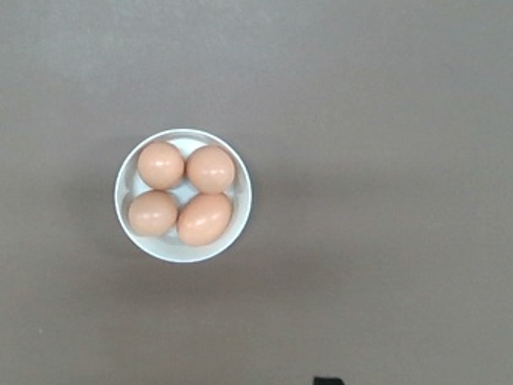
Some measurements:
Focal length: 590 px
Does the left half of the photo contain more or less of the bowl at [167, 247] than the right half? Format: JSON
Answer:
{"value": "more"}
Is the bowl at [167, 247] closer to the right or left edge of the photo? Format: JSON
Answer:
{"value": "left"}
